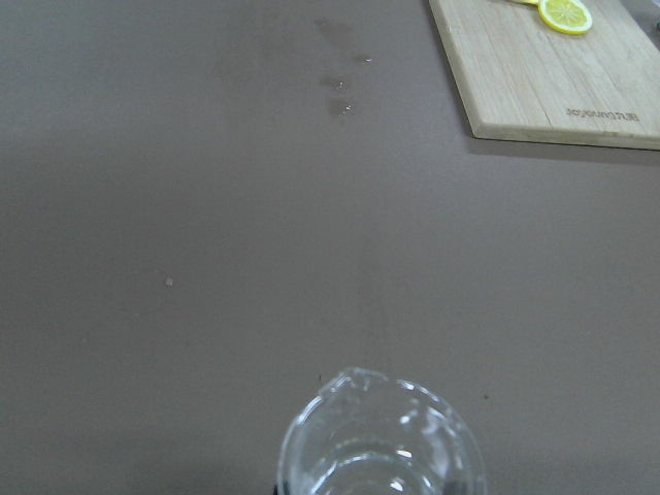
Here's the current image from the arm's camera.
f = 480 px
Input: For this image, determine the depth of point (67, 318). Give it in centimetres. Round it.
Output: around 27 centimetres
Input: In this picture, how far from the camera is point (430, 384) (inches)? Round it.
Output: around 11 inches
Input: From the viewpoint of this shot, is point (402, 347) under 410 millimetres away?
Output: yes
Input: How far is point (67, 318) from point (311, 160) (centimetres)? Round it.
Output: around 20 centimetres
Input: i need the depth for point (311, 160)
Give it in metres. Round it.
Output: around 0.37 metres
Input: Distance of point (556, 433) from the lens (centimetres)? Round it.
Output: around 27 centimetres
